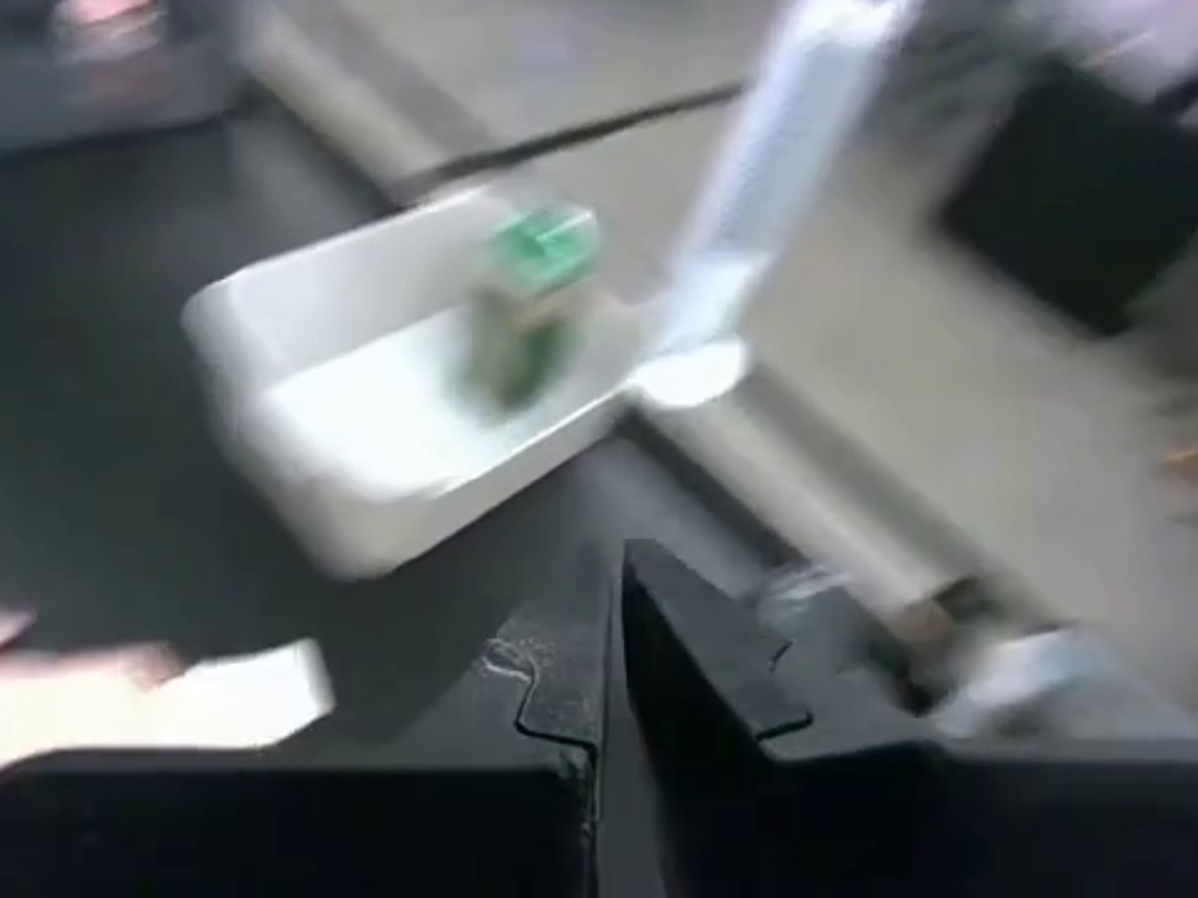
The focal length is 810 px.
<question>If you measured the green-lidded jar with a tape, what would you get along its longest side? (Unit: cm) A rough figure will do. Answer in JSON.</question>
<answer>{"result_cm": 11}</answer>
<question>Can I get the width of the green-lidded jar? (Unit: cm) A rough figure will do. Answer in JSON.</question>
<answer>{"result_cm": 6}</answer>
